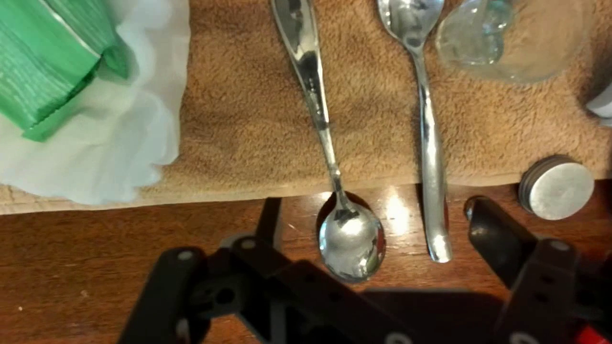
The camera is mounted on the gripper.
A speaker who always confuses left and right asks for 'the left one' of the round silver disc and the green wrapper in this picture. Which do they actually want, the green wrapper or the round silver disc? The round silver disc
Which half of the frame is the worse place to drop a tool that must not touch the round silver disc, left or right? Right
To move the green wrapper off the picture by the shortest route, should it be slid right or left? Left
